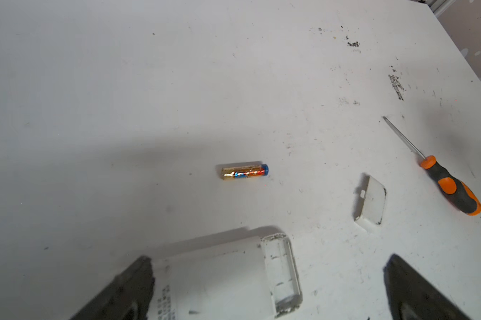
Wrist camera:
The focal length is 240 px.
Exercise: find the lateral displacement from the fingertips to the battery cover at (370, 203). Answer: 10.9 cm right
Exercise: find the lateral displacement from the fingertips to the remote control at (223, 289). Answer: 2.8 cm left
How far should I advance the hand so its fingertips are level with the remote control at (223, 289)? Answer: 3.8 cm
